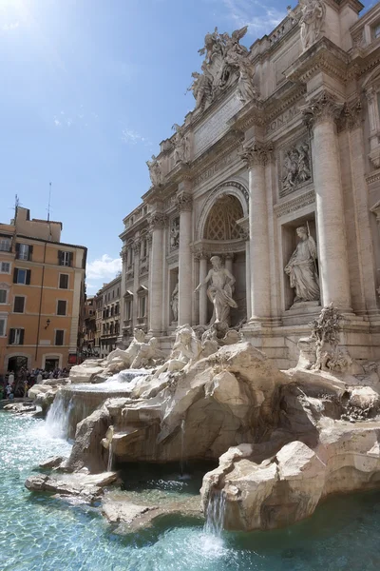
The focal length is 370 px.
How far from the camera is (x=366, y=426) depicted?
6188 millimetres

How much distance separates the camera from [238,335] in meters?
13.4

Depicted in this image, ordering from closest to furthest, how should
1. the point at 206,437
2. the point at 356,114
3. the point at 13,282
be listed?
1. the point at 206,437
2. the point at 356,114
3. the point at 13,282

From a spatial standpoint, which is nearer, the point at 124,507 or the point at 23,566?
the point at 23,566

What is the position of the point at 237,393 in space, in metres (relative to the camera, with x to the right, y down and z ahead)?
(0.89, 2.04, 7.03)

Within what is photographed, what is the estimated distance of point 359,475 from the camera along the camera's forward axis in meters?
6.06

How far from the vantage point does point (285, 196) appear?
1261 centimetres

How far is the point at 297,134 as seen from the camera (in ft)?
41.2

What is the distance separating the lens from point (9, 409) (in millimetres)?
15383

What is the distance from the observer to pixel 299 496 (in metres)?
5.16

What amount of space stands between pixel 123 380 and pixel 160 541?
27.3ft

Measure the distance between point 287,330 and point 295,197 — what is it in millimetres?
4354

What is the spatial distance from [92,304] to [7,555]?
51048 millimetres

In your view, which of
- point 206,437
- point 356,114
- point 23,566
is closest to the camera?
point 23,566

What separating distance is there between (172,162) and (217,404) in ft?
54.1

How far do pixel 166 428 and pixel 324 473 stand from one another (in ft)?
11.8

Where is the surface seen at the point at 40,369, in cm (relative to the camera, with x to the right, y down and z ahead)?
(-935, 525, 2323)

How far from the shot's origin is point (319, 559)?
4.48 m

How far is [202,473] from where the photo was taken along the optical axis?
24.7ft

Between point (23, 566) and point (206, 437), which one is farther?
point (206, 437)

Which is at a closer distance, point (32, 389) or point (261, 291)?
point (261, 291)

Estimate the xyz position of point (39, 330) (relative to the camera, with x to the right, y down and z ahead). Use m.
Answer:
(-9.99, 2.99, 24.67)

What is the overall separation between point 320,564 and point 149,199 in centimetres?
1904
